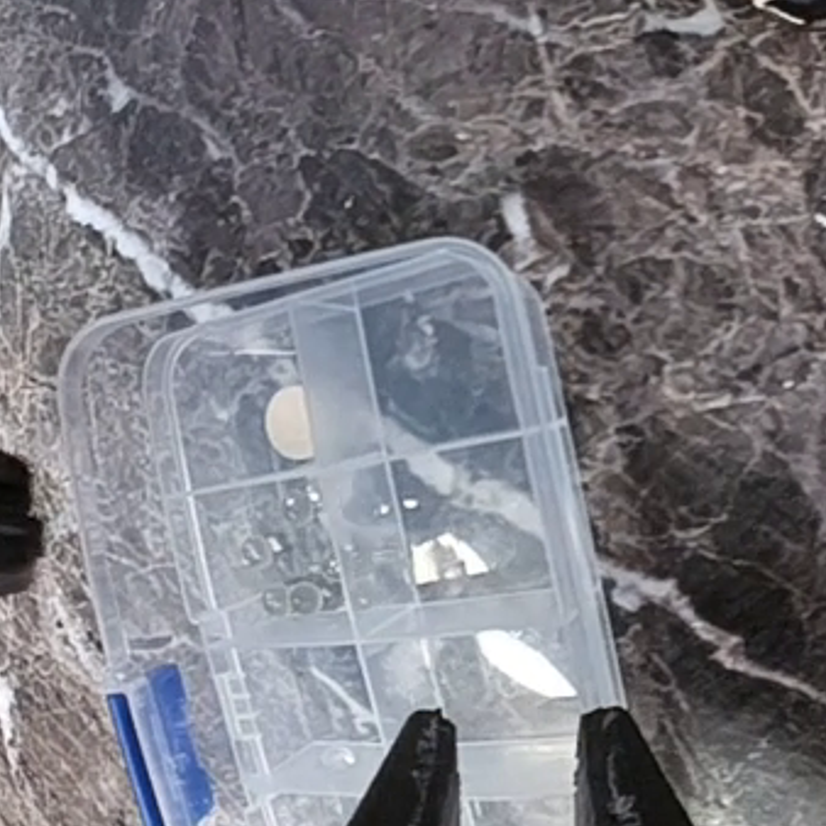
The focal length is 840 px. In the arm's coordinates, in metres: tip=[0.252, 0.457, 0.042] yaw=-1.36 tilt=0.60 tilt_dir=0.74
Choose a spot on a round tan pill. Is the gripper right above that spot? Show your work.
Round tan pill: pixel (289, 433)
Where the gripper would land: (576, 674)
Offset right in the picture ≈ -0.049 m
Offset up in the picture ≈ 0.036 m
Picture right, in the arm's axes = (cos(yaw), sin(yaw)) = (cos(-1.36), sin(-1.36)) = (0.209, -0.978)
Picture up, in the arm's axes = (-sin(yaw), cos(yaw)) = (0.978, 0.209)
Move = offset right × picture right + offset up × picture up = -0.049 × (0.209, -0.978) + 0.036 × (0.978, 0.209) = (0.025, 0.055) m
Target = tip + move = (0.252, 0.457) + (0.025, 0.055) = (0.277, 0.512) m
Length of the move = √(0.025² + 0.055²) = 0.060 m
Lined up (within 0.02 m)? 0.060 ≥ 0.02, so no
